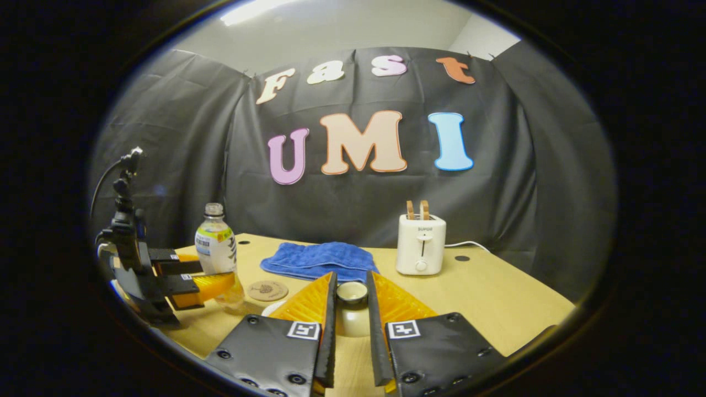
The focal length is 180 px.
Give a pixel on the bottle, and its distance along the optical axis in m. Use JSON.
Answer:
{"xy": [217, 251], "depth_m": 0.176}

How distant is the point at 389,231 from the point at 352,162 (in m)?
0.377

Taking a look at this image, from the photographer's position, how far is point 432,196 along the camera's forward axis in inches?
26.56

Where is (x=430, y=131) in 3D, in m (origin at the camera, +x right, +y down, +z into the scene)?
(0.334, -0.353, 0.666)

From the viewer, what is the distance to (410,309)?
0.081 meters

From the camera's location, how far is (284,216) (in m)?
0.860

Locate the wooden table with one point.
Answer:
(496, 298)

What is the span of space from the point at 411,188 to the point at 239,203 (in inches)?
38.06

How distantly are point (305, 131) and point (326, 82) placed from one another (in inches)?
15.68

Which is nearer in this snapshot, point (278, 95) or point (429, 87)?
point (429, 87)

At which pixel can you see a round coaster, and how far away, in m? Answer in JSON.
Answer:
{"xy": [267, 290], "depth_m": 0.324}

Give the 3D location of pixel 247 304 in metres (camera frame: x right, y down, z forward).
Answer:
(-0.218, 0.236, 0.253)

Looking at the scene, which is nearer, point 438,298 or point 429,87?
point 438,298

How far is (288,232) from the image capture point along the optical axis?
84.9 cm

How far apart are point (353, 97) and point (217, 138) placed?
3.076 ft

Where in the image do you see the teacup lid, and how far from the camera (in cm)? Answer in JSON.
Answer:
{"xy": [353, 322], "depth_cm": 9.2}

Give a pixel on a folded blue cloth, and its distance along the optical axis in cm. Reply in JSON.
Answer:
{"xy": [320, 259], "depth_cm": 46.1}

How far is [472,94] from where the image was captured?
56.7cm

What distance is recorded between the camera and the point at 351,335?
8.3 centimetres

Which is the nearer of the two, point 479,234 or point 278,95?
point 479,234

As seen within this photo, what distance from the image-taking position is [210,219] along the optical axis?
0.622 feet

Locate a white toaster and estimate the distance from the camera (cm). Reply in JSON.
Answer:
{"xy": [420, 251], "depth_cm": 41.2}

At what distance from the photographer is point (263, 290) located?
0.322m
